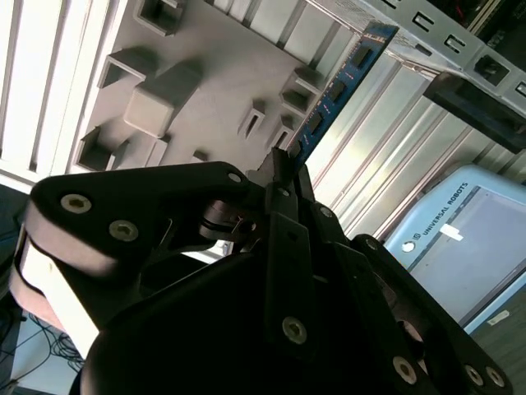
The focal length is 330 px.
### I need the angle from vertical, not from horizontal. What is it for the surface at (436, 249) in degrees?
~82 deg.

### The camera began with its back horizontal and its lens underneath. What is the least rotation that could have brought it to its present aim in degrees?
~32 deg.

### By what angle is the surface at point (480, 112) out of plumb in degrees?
~40 deg.

